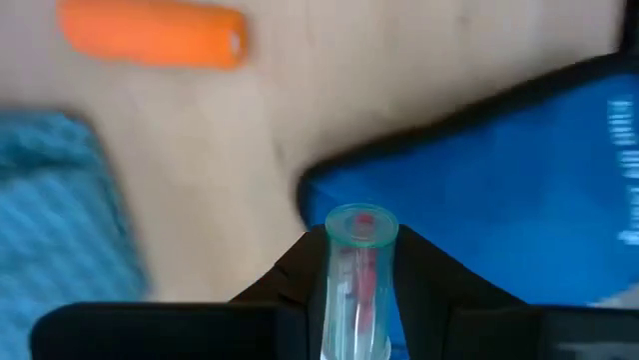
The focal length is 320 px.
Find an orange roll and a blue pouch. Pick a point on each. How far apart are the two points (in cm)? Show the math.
Orange roll: at (150, 36), depth ≈ 18.7 cm
Blue pouch: at (519, 190), depth ≈ 19.9 cm
Gap in the image plane ≈ 24.1 cm
Depth gap = 19.9 − 18.7 = 1.2 cm
Total distance = √(gap in the image plane² + depth gap²) = √(24.1² + 1.2²) = 24.1 cm
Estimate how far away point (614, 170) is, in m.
0.199
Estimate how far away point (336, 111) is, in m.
0.237
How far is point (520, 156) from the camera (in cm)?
19.4
